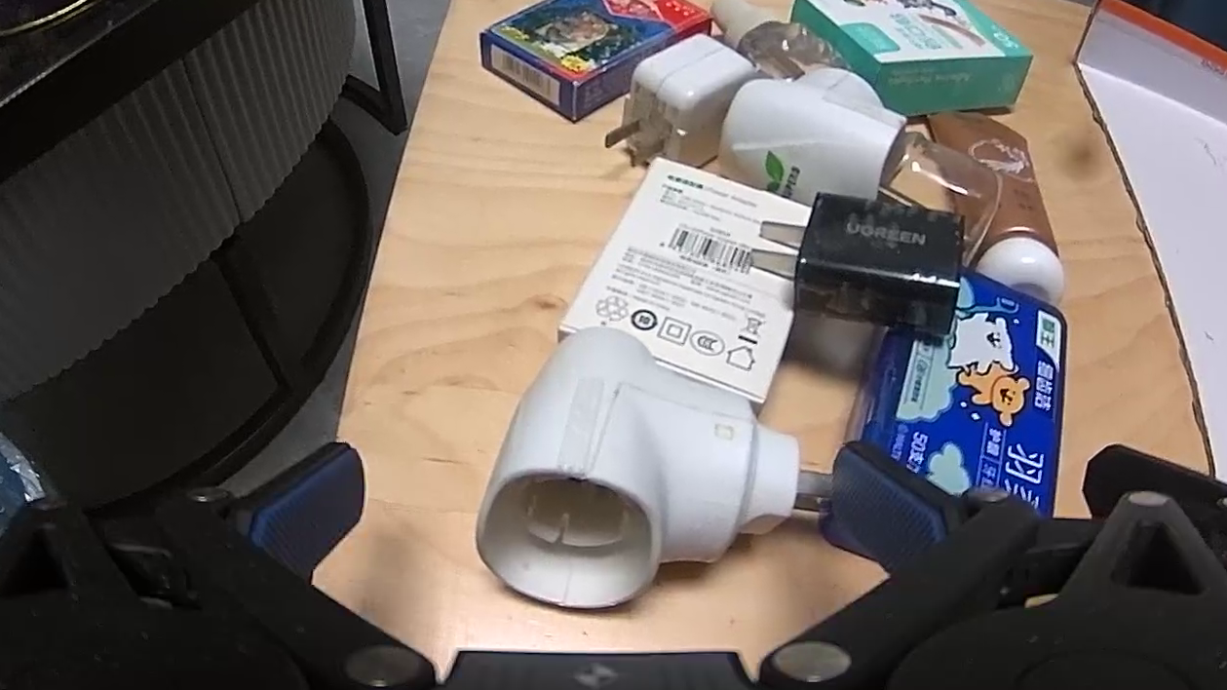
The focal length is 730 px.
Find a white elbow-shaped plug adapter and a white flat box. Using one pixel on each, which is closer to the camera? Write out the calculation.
White elbow-shaped plug adapter: at (632, 486), depth: about 13.7 cm
White flat box: at (691, 291), depth: about 20.2 cm
Depths: 13.7 < 20.2
Closer to the camera: white elbow-shaped plug adapter
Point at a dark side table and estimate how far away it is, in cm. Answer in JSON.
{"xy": [116, 28], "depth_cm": 22.4}
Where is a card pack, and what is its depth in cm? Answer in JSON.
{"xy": [584, 38], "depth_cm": 29.3}
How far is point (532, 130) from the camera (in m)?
0.282
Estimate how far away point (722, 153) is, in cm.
24.6
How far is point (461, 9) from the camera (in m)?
0.341
